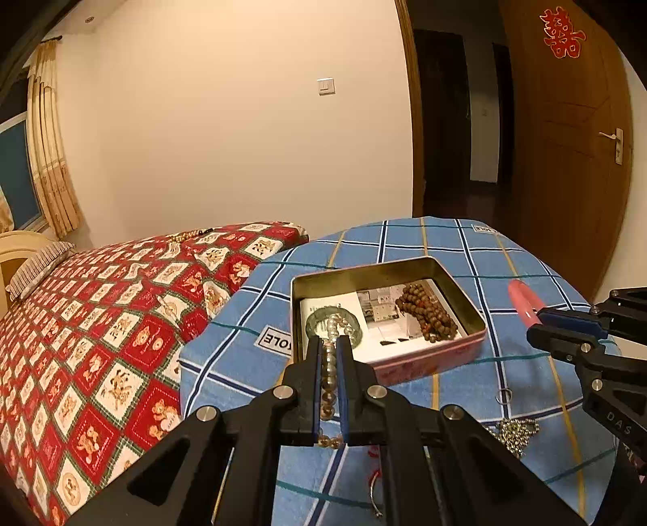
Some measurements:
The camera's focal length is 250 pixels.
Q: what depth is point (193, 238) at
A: 0.63m
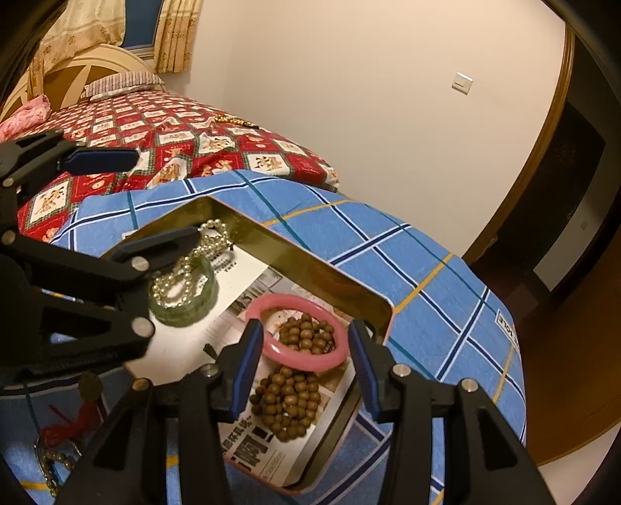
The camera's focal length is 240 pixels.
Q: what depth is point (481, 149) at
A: 0.78m
